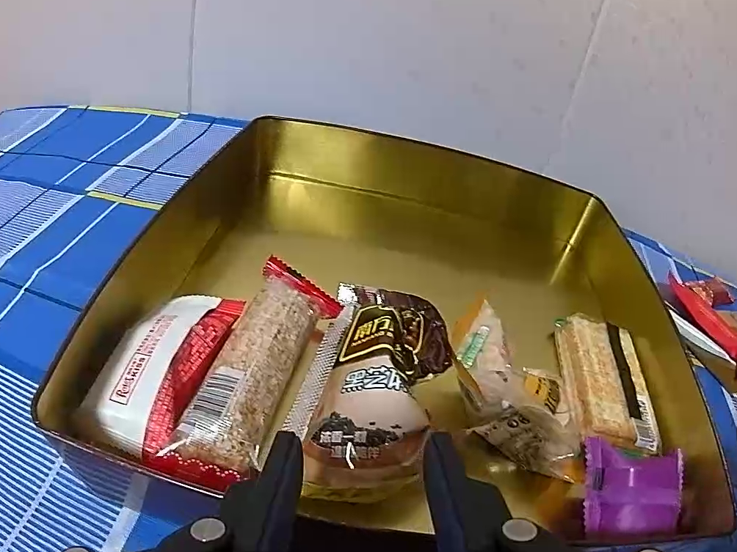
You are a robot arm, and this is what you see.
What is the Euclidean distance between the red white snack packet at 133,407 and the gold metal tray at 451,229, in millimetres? 254 mm
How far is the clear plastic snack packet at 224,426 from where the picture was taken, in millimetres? 151 mm
